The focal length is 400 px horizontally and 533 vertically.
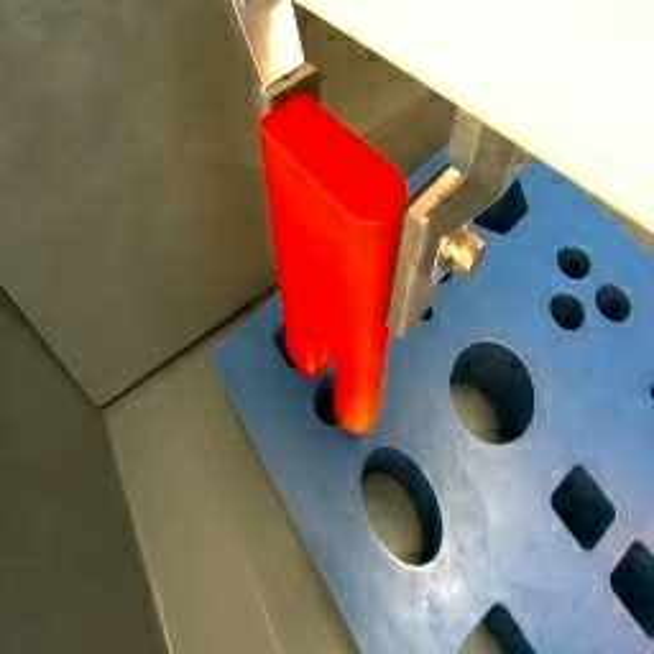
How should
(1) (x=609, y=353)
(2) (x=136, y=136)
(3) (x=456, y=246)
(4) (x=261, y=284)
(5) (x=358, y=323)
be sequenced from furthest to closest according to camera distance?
(4) (x=261, y=284)
(2) (x=136, y=136)
(1) (x=609, y=353)
(5) (x=358, y=323)
(3) (x=456, y=246)

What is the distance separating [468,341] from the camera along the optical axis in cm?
21.7

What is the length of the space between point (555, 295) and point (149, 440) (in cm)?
25.6

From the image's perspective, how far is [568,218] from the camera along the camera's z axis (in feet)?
0.791

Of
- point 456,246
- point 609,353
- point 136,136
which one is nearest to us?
point 456,246

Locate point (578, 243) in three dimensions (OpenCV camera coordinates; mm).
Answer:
(153, -38, 235)

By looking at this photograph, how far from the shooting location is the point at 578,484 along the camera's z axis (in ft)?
0.654

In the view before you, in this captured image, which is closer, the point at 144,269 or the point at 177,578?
the point at 177,578

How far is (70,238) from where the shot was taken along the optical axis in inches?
9.26

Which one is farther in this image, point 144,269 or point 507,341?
point 144,269

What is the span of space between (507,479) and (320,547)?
9.3cm

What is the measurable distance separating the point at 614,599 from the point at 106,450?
277 millimetres

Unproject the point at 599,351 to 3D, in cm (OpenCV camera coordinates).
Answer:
(14.9, 0.9, 21.1)

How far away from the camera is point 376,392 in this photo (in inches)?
6.53

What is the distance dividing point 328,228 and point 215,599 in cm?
18.4

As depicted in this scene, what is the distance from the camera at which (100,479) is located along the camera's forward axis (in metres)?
0.236

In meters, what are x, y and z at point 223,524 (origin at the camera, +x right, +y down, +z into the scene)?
(-0.057, 0.088, 0.238)

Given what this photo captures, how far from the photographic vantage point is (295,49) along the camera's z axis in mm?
131

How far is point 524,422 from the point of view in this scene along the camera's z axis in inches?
8.25

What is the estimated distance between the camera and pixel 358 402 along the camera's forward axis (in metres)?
0.166

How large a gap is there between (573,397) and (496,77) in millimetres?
176

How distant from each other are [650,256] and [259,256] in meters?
0.238

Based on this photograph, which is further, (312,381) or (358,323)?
(312,381)
